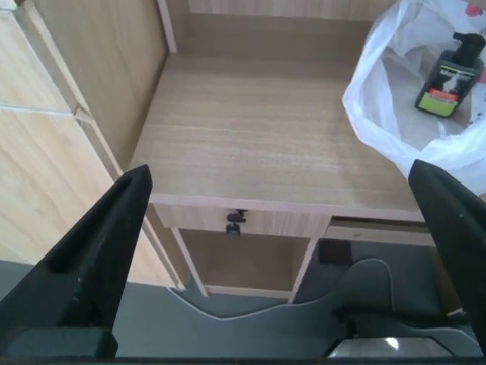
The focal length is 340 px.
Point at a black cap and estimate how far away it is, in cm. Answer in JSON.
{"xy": [474, 42], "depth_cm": 47.1}
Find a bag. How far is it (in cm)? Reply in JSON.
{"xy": [456, 142], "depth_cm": 41.4}
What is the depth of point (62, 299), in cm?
7.3
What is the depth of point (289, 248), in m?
1.05
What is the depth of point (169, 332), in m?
1.05
